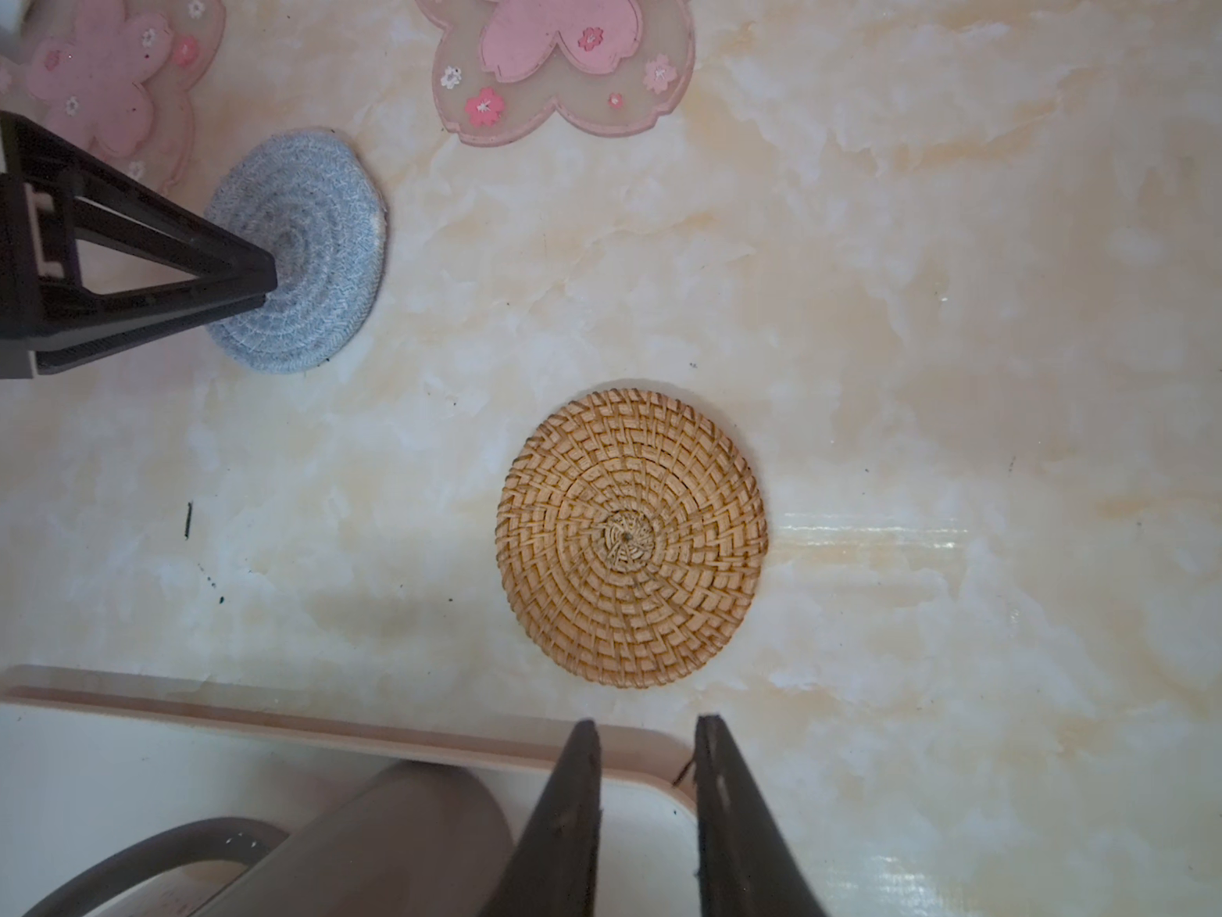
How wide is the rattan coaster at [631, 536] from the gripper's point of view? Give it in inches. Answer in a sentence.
A gripper closing on the rattan coaster at [631, 536] needs an opening of about 4.2 in.
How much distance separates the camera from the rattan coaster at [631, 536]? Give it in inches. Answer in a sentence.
Seen from the camera, the rattan coaster at [631, 536] lies at a depth of 8.0 in.
